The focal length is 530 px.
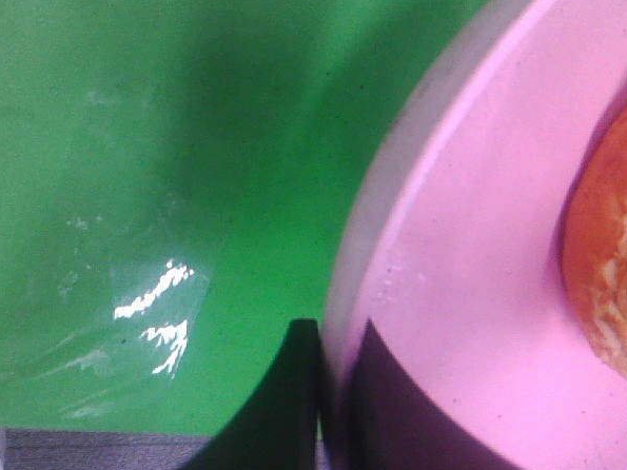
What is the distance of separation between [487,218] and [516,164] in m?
0.013

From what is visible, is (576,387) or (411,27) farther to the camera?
(411,27)

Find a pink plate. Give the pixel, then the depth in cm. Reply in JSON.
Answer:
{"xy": [477, 248], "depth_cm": 12.0}

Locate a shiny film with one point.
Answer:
(139,312)

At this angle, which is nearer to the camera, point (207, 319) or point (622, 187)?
point (622, 187)

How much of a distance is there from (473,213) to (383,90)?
0.115 metres

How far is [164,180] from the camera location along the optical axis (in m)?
0.188

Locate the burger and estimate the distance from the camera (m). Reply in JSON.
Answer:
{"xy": [614, 270], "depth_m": 0.126}

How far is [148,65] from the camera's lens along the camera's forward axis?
17.4cm

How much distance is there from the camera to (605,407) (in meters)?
0.154

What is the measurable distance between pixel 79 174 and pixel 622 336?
0.166 metres

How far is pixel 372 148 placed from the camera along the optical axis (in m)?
0.224

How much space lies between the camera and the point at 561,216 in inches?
5.19

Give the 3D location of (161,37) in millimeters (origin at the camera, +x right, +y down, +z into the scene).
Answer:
(-50, -65, 173)

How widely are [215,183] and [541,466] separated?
0.138 meters

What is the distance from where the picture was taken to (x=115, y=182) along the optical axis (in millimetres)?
182

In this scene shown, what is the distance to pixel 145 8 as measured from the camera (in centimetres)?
16.8

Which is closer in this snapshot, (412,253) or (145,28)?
(412,253)

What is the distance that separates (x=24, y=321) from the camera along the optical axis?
0.184 meters

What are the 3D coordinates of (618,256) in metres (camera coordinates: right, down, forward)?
(0.071, 0.005, 0.124)
